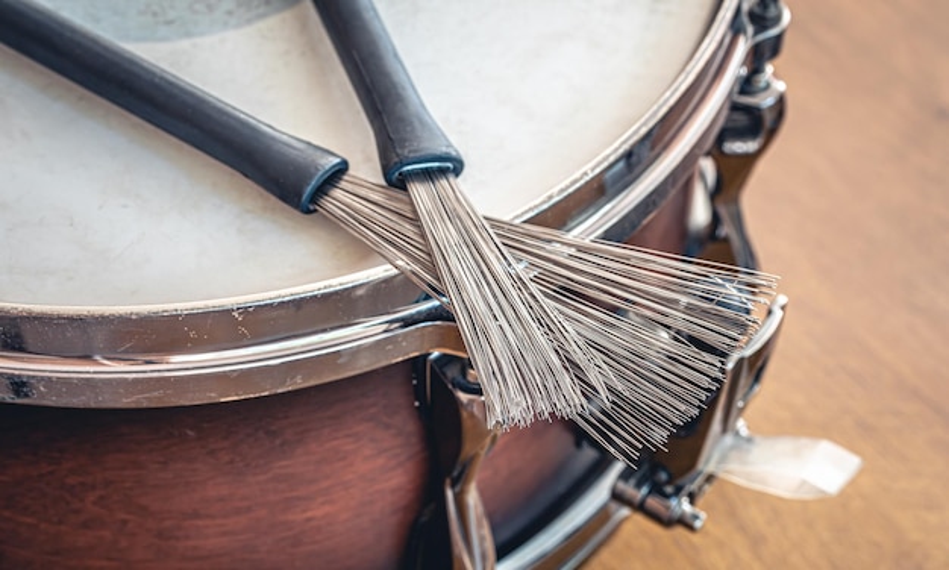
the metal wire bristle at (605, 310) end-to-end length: 3.7 in
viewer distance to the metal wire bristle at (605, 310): 15.7 in
